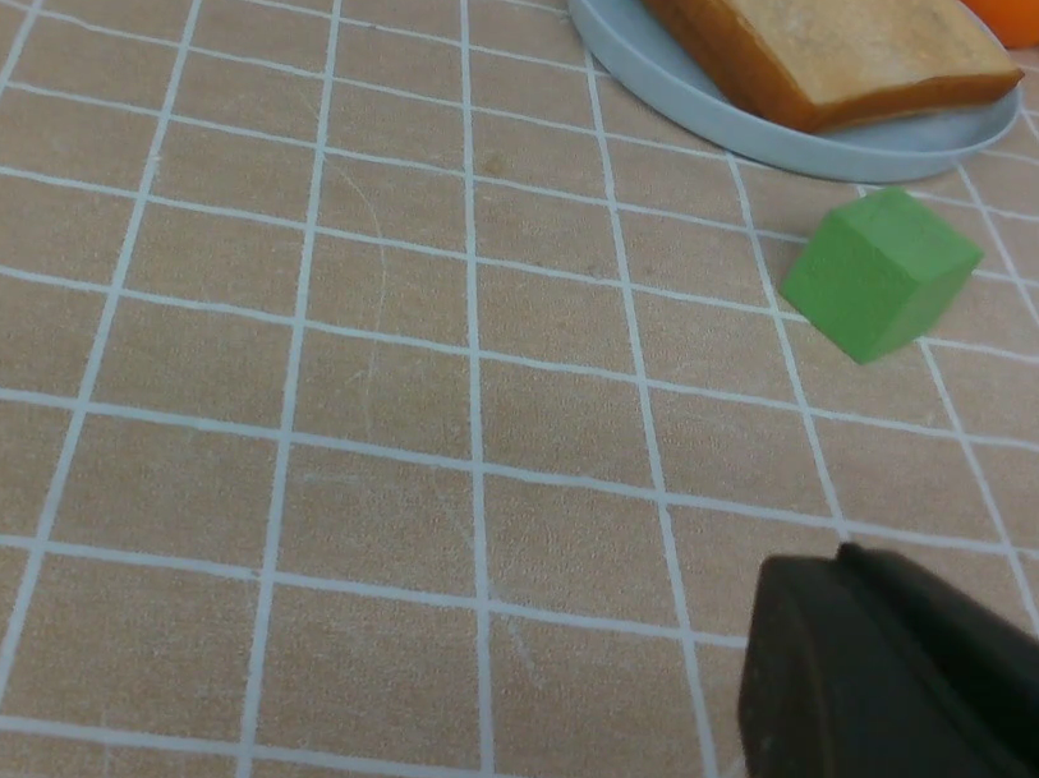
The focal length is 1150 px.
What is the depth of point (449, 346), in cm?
30.3
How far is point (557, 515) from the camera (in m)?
0.272
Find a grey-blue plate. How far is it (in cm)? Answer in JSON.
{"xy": [908, 148], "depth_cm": 41.1}
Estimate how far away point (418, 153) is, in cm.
35.9
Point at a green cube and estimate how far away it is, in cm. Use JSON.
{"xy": [885, 266], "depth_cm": 31.8}
